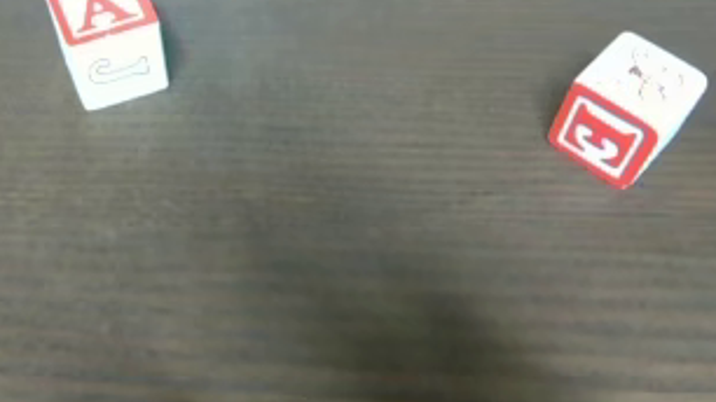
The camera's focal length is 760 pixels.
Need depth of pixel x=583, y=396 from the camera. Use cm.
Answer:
It's about 21.0 cm away.
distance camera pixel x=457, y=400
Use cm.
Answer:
20.4 cm, roughly.
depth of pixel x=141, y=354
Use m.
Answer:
Its depth is about 0.201 m.
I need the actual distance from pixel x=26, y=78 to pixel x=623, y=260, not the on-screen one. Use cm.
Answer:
About 20.2 cm, straight-line.
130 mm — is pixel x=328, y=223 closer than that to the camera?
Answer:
No
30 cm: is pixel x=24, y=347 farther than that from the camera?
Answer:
No
